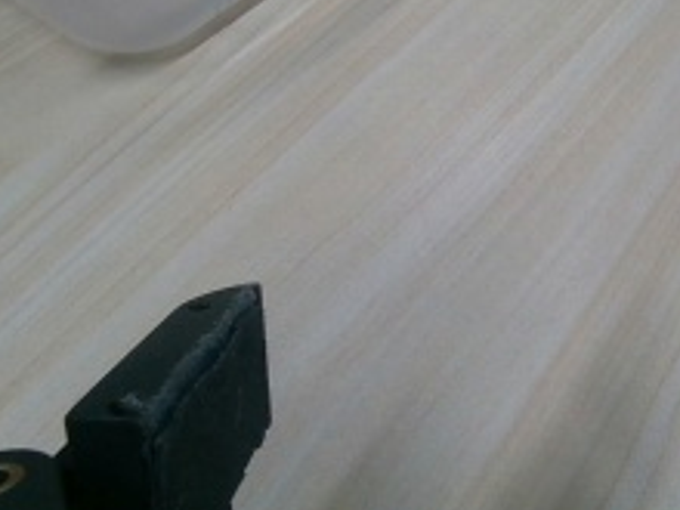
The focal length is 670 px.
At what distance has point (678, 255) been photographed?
0.147m

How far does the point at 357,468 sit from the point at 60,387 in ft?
0.204

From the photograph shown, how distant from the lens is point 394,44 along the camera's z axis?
0.191m

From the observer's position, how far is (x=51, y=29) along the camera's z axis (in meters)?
0.202

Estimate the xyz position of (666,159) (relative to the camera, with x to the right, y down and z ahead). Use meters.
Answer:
(0.083, -0.025, 0.162)

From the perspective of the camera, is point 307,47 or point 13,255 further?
point 307,47

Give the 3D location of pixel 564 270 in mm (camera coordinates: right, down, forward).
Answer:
(51, 3, 148)

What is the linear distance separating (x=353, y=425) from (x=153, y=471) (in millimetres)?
70

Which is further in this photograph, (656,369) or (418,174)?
(418,174)

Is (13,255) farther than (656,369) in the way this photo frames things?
Yes

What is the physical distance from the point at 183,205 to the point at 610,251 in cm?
10.1

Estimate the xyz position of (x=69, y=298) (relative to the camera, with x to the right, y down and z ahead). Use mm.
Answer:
(-57, 10, 155)

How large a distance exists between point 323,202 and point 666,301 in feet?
0.272

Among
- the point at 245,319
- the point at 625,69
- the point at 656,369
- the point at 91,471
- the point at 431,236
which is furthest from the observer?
the point at 625,69

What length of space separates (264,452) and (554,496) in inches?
2.23

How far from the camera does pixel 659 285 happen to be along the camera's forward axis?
14.3 centimetres

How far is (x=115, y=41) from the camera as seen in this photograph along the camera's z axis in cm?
19.4

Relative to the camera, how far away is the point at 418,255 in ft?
0.503

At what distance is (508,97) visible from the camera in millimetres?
177

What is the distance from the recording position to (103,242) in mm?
162

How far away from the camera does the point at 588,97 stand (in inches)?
6.91

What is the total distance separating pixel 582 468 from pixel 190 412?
84 millimetres

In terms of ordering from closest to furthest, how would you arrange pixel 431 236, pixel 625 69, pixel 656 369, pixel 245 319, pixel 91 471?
pixel 91 471
pixel 245 319
pixel 656 369
pixel 431 236
pixel 625 69
